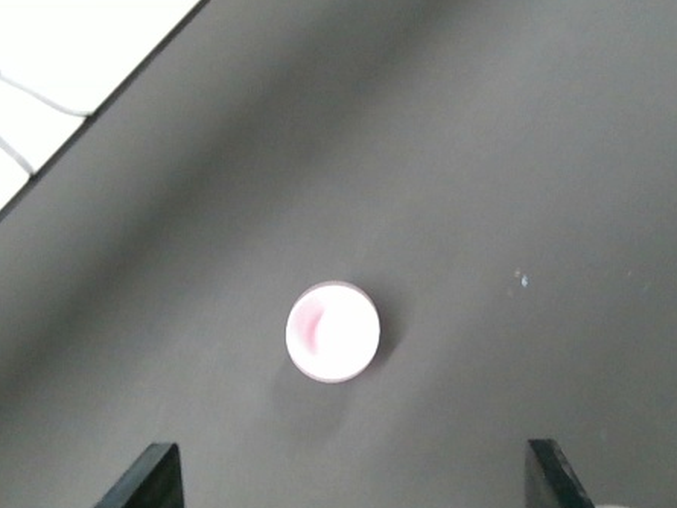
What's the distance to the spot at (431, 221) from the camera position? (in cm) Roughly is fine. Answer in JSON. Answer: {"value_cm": 58}
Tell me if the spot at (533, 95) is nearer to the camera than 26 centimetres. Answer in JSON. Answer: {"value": false}
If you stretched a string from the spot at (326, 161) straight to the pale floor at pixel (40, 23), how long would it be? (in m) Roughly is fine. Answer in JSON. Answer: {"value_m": 0.32}
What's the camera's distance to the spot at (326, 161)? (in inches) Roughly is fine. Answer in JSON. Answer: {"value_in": 23}
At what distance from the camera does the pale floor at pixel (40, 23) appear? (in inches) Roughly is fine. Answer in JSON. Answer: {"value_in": 25}
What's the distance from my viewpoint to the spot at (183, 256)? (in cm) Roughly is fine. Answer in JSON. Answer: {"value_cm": 58}
